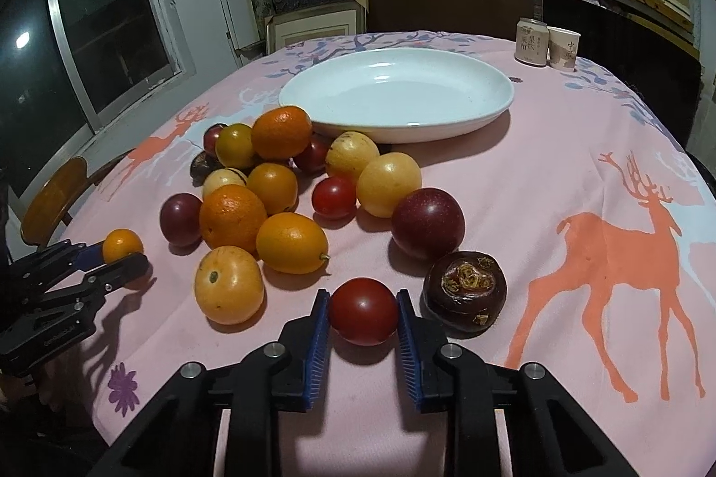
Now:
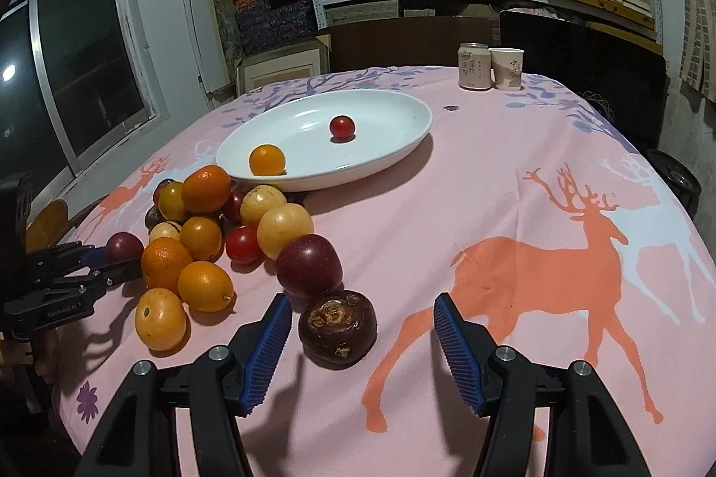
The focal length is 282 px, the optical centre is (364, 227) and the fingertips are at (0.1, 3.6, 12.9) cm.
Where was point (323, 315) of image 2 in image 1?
[457, 278]
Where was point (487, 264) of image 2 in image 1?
[585, 236]
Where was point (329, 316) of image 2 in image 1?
[465, 280]
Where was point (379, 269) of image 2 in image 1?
[490, 232]
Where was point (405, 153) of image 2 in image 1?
[494, 116]
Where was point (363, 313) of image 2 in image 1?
[498, 277]
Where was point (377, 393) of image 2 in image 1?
[517, 360]
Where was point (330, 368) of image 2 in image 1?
[460, 337]
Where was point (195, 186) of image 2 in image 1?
[271, 127]
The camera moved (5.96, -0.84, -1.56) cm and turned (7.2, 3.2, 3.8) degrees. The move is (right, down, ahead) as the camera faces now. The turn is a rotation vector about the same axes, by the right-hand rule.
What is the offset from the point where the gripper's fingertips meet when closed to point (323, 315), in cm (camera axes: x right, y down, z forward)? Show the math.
In image 1: (457, 278)
Lens distortion: small
Without the rotation = (457, 278) rotated by (-7.2, -3.2, -3.8) degrees = (447, 308)
Disparity in x = 447 - 323 = 124 px
Pixels from centre = 447 - 364 = 83 px
Depth = (focal length × move right - pixels from centre × move ahead) / disparity = (282 × 5.96 - 83 × (-1.56)) / 124 = (1680.72 - (-129.48)) / 124 = 1810.2 / 124 = 14.6 cm
Right of the camera ≈ -2.2 cm
Down from the camera ≈ 4.7 cm
Offset = (right, down, depth) - fingertips = (-2.2, 4.7, 14.6) - (0.1, 3.6, 12.9) = (-2.3, 1.1, 1.7) cm
Would closing now pinch that exact spot? maybe
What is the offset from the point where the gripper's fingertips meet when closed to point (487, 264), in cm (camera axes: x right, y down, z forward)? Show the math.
In image 1: (585, 236)
Lens distortion: too large to triangulate
Depth by eye ≈ 16.1 cm
Right of the camera ≈ 7.6 cm
Down from the camera ≈ 2.3 cm
Offset = (right, down, depth) - fingertips = (7.6, 2.3, 16.1) - (0.1, 3.6, 12.9) = (7.5, -1.3, 3.2) cm
Would closing now pinch that exact spot? no
